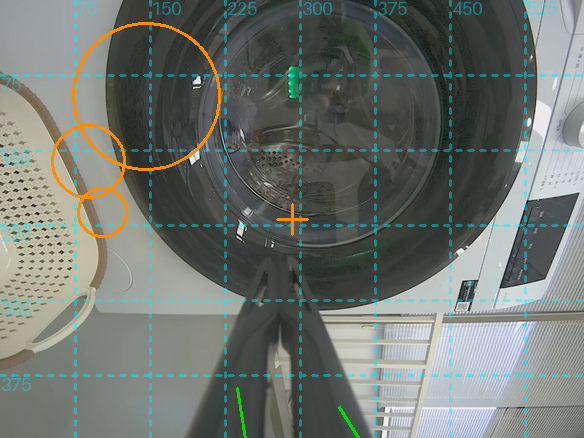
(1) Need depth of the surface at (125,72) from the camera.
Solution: 0.299 metres
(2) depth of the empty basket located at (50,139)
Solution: 0.352 metres
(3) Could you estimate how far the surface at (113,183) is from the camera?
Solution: 0.404 metres
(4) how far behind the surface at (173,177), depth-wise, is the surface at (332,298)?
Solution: 0.054 metres
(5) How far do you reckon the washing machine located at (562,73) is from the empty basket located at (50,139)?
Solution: 0.585 metres
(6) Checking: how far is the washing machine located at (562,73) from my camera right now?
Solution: 0.291 metres
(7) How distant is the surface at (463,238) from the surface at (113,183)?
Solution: 0.462 metres
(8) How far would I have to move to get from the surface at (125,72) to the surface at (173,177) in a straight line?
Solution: 0.123 metres
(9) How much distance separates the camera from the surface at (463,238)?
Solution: 0.352 metres
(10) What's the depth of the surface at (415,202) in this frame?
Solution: 0.365 metres
